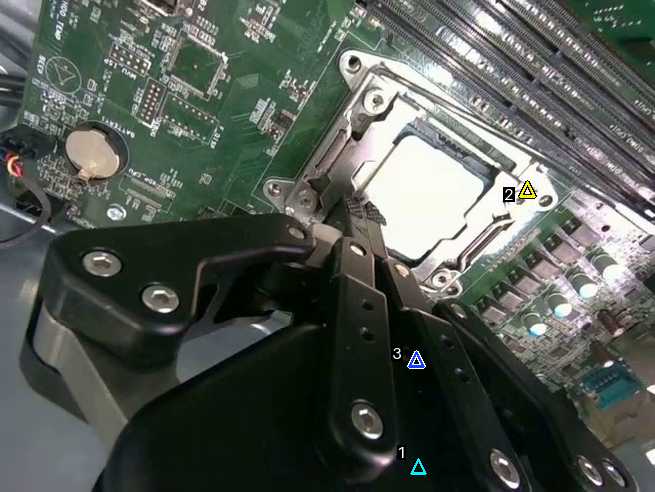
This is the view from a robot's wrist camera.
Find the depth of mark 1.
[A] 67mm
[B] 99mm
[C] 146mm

A

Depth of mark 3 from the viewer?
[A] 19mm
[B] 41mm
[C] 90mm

C

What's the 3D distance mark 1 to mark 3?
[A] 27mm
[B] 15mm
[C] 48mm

A

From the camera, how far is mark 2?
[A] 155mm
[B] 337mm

A

